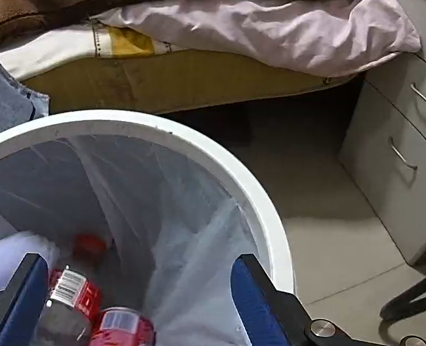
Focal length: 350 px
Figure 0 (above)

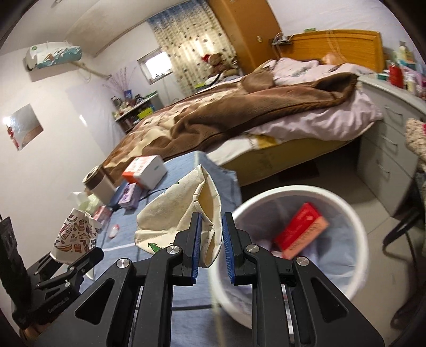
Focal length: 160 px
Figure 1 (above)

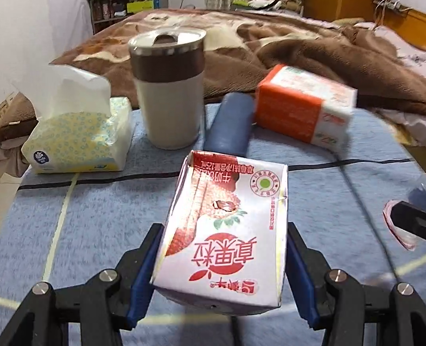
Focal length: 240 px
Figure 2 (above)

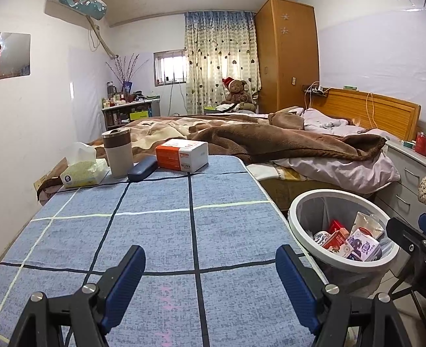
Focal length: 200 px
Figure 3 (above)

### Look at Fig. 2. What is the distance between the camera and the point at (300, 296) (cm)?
7.8

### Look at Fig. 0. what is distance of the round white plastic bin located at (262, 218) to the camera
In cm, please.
18.4

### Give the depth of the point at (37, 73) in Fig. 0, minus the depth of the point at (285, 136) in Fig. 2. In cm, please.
20.9

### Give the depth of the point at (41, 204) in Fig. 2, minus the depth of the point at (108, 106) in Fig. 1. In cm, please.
-181.7

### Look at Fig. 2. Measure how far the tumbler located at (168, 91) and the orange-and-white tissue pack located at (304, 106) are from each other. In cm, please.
16.1

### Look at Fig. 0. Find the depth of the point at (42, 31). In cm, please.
57.6

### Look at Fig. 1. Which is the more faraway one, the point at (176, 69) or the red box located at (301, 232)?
point at (176, 69)

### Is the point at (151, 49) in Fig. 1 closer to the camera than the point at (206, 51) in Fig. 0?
nope

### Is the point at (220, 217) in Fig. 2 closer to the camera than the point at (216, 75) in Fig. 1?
yep

